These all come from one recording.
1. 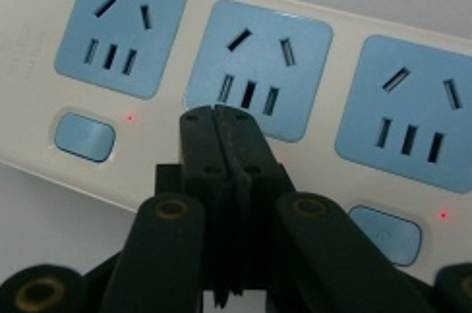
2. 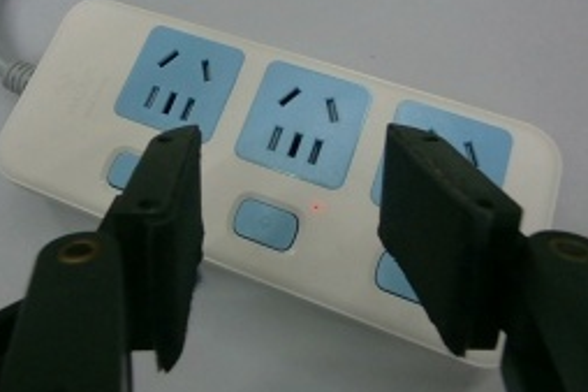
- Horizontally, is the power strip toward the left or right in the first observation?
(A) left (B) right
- B
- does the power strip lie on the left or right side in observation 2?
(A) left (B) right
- A
